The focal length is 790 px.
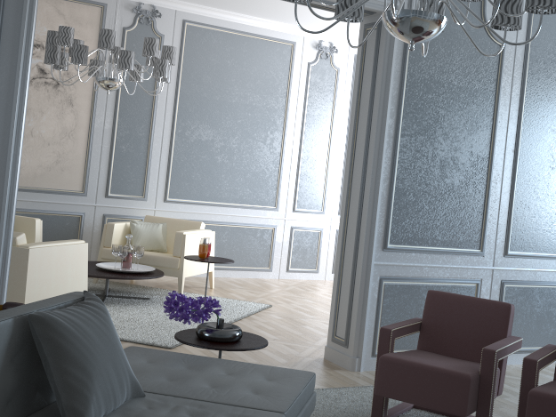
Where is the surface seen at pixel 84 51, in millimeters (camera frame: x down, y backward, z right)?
(-1149, -5801, -1404)

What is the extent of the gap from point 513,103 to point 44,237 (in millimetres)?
4496

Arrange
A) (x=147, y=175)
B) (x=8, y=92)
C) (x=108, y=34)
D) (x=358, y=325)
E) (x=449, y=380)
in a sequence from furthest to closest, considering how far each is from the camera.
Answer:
(x=147, y=175) → (x=108, y=34) → (x=358, y=325) → (x=8, y=92) → (x=449, y=380)

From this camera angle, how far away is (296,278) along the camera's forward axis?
345 inches

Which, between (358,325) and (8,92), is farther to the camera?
(358,325)

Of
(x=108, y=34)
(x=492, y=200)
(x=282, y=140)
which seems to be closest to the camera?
(x=492, y=200)

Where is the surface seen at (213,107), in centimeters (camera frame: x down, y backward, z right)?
(-104, -813, -67)

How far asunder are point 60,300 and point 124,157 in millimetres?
5349

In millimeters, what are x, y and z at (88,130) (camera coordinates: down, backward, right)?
(-746, -7583, -1793)

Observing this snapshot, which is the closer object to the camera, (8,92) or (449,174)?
(8,92)

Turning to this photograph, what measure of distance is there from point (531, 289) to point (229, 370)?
3025 millimetres

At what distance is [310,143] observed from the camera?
8690 millimetres

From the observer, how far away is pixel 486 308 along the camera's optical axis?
3889 mm

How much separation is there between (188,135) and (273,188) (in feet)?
3.68

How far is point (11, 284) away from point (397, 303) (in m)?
2.35

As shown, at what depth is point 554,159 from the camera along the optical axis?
543 centimetres

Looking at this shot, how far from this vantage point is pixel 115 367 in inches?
97.3

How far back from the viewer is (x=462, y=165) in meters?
5.05

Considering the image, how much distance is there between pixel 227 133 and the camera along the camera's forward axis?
823 cm

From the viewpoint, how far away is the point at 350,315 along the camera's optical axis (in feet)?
15.9

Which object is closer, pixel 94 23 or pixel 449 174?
pixel 449 174

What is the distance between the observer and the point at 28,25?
3.79m

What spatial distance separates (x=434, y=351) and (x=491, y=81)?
2025 millimetres
